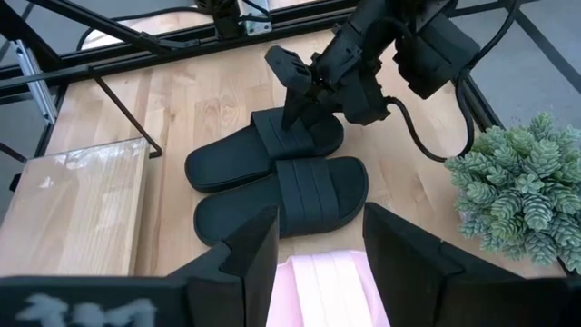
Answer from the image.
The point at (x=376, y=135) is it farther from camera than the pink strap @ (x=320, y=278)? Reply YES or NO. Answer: YES
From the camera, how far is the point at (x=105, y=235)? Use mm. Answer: Close to 377 millimetres.
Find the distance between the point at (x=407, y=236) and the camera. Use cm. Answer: About 7.6 centimetres.
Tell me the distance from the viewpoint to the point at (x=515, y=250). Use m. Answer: That's 0.288 metres.
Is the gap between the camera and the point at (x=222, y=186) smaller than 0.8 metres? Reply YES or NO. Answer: YES
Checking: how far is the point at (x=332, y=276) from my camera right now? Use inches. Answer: It's 12.3 inches away.
